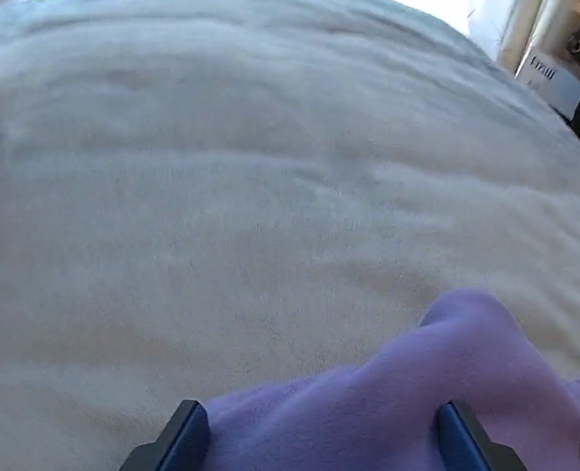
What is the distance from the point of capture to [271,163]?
32.2cm

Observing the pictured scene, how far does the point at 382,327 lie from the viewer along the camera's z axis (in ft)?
0.75

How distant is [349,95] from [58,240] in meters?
0.33

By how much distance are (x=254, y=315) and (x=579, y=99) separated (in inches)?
42.58

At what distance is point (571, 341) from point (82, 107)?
48.6 cm

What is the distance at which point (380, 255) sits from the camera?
272 millimetres

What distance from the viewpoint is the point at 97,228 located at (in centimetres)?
24.8

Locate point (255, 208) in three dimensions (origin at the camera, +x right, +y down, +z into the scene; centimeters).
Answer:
(-2.4, -2.0, 28.2)

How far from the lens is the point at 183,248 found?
0.25m

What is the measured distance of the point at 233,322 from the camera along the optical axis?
216 mm

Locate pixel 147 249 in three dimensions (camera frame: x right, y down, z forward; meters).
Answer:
(-0.091, 0.006, 0.243)

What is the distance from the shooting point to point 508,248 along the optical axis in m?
0.31

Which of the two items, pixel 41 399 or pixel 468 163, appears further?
pixel 468 163

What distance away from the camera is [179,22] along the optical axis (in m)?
0.52

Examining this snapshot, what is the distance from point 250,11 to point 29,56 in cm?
36.1

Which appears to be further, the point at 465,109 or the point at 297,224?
the point at 465,109

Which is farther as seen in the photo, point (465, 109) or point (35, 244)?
point (465, 109)
